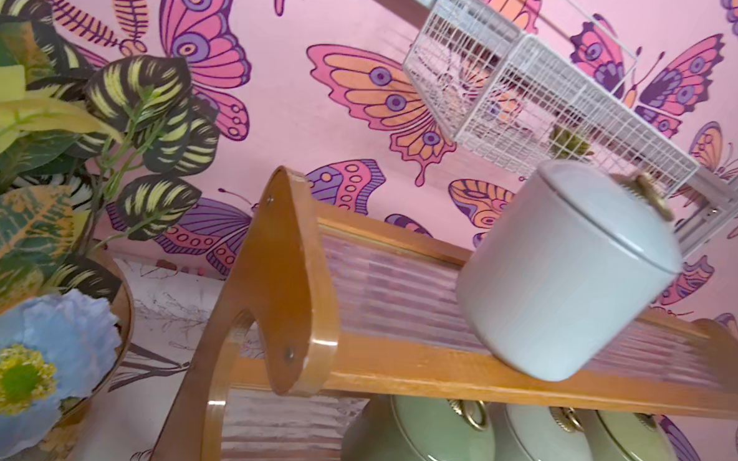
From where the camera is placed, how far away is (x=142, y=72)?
24.3 cm

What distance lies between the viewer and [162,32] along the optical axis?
1.335 ft

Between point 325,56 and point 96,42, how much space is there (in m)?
0.213

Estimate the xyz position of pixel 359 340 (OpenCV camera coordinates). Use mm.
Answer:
(-4, 40, 160)

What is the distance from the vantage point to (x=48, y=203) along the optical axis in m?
0.219

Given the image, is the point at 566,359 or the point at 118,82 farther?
the point at 118,82

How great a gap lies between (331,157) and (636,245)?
40.8 cm

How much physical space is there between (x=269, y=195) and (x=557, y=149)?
1.405 feet

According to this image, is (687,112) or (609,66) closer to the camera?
(609,66)

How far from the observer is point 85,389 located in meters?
0.152

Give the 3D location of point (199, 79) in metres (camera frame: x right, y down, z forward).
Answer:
(-0.172, -0.142, 0.440)

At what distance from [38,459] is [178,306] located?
25.3 centimetres

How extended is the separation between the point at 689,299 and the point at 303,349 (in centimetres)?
88.9

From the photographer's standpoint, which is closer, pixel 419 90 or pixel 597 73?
pixel 419 90

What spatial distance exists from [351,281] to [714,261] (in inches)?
33.16

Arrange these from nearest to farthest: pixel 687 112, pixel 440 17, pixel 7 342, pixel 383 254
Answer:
pixel 7 342 < pixel 383 254 < pixel 440 17 < pixel 687 112

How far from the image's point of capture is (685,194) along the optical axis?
72.9 cm

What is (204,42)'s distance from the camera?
1.379ft

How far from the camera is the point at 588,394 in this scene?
0.217m

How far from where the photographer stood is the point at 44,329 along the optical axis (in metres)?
0.152

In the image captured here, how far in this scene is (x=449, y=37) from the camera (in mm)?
471

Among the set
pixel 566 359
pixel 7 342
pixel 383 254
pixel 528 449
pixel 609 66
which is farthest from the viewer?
pixel 609 66

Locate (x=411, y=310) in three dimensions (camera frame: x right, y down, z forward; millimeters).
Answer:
(20, 37, 199)
